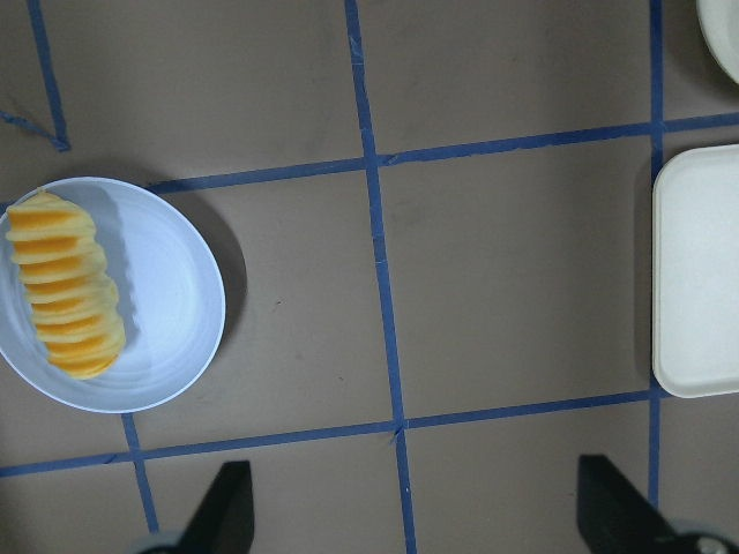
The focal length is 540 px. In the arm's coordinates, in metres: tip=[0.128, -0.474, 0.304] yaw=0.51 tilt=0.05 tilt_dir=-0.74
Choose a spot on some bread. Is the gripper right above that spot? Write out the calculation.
Bread: at (58, 254)
Where the gripper would land: (380, 286)
Offset right in the image ≈ -0.245 m
Offset up in the image ≈ 0.040 m
Image right, in the arm's axes = (cos(yaw), sin(yaw)) = (cos(0.51), sin(0.51)) = (0.873, 0.488)
Image up, in the arm's axes = (-sin(yaw), cos(yaw)) = (-0.488, 0.873)
Move = offset right × image right + offset up × image up = -0.245 × (0.873, 0.488) + 0.040 × (-0.488, 0.873) = (-0.233, -0.085) m
Goal = tip + move = (0.128, -0.474) + (-0.233, -0.085) = (-0.105, -0.559) m
Distance to move = √((-0.233)² + (-0.085)²) = 0.248 m
Lined up (within 0.02 m)? 0.248 ≥ 0.02, so no
